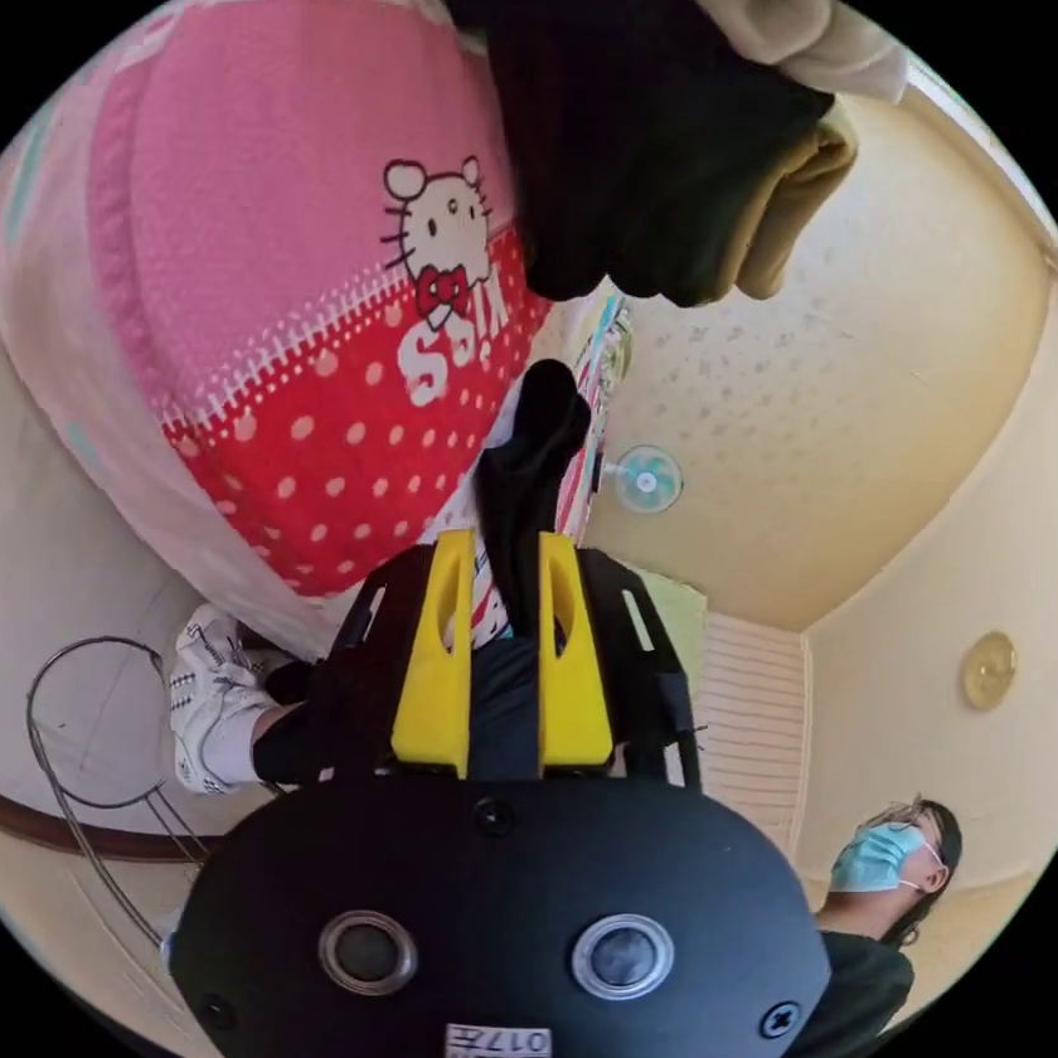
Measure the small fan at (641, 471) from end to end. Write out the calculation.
True span ≈ 35.2 cm
Edge pixels: (628, 451), (666, 510)
Apparent span = √((666 − 628)² + (510 − 451)²) = 70 px
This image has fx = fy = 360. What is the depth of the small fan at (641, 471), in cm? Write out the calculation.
Depth = focal length × true span / apparent span = 360 × 35.2 / 70 = 181.0 cm
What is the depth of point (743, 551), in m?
2.122
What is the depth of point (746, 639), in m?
2.584
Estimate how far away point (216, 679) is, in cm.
33.2
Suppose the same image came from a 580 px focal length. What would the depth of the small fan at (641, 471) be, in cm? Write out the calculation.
Depth = focal length × true span / apparent span = 580 × 35.2 / 70 = 291.7 cm
